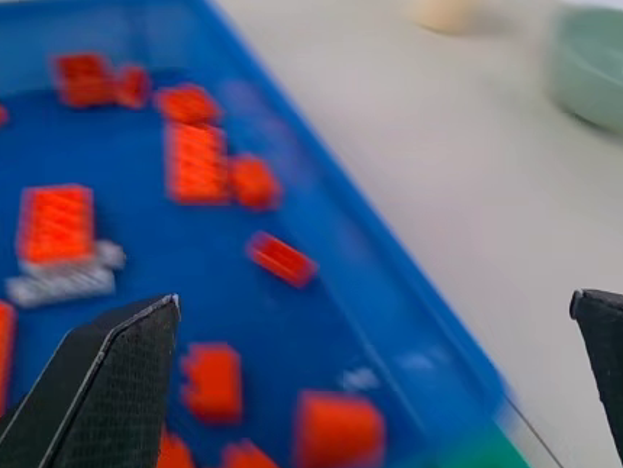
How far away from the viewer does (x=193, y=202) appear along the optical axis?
1.118 feet

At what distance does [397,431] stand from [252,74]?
0.706ft

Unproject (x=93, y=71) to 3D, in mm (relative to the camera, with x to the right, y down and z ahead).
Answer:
(-147, -109, 386)

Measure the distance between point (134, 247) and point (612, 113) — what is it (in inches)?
15.63

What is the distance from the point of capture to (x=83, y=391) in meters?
0.064

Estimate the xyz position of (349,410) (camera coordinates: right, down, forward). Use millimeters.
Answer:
(17, 77, 244)

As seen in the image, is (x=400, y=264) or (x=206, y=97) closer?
(x=400, y=264)

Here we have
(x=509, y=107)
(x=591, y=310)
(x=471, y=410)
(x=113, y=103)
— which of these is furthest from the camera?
(x=509, y=107)

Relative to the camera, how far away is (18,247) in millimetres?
297

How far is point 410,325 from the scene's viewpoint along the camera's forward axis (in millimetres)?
256

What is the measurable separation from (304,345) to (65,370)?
8.74 inches

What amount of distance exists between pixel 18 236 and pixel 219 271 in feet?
0.362

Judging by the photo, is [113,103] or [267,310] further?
[113,103]

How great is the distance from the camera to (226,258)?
317 millimetres

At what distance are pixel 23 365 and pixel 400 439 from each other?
175 mm

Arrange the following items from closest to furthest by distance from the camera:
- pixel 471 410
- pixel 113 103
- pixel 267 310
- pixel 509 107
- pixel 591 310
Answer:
pixel 591 310 → pixel 471 410 → pixel 267 310 → pixel 113 103 → pixel 509 107

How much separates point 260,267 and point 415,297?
0.100m

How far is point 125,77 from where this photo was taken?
0.401 metres

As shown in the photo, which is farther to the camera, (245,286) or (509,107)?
(509,107)

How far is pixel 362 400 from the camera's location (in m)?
0.265

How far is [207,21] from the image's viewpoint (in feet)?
1.255

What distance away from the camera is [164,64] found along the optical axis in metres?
0.414

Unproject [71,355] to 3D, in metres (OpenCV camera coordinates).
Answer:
(-0.030, 0.015, 0.069)
